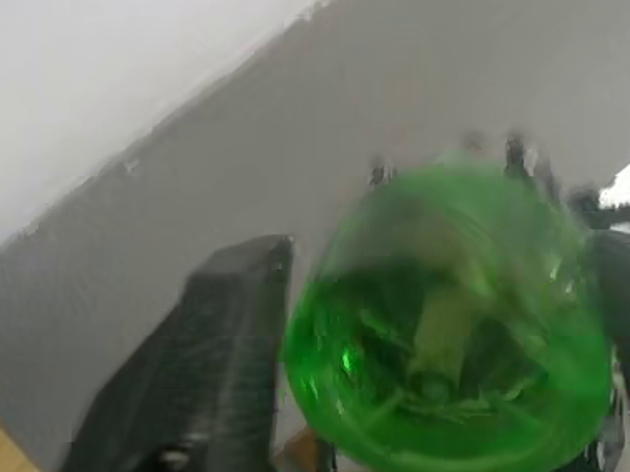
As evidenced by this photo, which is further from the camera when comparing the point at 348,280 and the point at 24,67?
the point at 24,67

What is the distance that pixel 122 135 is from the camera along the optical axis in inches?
26.39

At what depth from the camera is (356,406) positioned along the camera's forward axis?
9.2cm

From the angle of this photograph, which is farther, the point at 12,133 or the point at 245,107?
the point at 245,107

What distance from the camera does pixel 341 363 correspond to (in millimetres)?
92

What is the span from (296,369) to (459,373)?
2.2cm

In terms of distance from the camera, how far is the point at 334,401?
9.2cm

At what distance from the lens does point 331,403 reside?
9.2 centimetres

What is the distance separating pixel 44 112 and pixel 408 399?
450 mm

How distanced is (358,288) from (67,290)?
0.719 meters

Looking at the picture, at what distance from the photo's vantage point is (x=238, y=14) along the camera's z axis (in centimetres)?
56.1

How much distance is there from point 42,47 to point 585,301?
1.242ft

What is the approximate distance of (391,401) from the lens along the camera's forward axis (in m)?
0.091

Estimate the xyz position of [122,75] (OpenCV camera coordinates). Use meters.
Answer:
(-0.145, -0.121, 0.507)

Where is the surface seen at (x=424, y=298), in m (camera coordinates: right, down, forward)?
(0.014, 0.008, 0.087)

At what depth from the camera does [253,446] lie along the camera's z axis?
0.248ft

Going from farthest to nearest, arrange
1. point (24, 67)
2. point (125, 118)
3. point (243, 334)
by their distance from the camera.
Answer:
point (125, 118), point (24, 67), point (243, 334)

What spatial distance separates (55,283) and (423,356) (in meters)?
0.725

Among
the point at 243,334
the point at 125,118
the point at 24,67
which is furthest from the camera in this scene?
the point at 125,118

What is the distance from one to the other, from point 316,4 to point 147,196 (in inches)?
10.82

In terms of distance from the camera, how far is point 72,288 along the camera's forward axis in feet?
2.467

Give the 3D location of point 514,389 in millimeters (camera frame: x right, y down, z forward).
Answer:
(26, 20, 86)

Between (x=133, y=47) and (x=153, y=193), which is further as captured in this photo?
(x=153, y=193)
